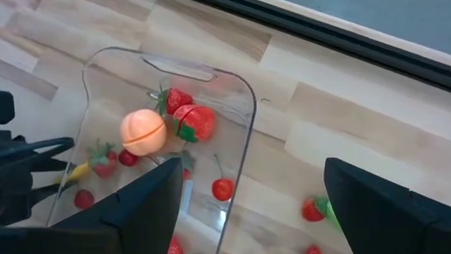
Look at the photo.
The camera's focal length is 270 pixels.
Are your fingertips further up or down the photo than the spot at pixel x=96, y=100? Down.
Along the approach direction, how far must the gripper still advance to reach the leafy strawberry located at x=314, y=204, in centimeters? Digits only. 14.7
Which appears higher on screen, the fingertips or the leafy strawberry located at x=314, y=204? The fingertips.
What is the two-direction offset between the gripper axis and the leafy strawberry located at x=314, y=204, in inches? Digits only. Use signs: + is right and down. (+2.9, +5.1)
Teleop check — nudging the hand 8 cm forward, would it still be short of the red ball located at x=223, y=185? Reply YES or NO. YES.
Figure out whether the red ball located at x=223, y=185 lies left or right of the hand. left
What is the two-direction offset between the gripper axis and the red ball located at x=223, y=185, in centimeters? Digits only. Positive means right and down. (-2.5, +11.8)
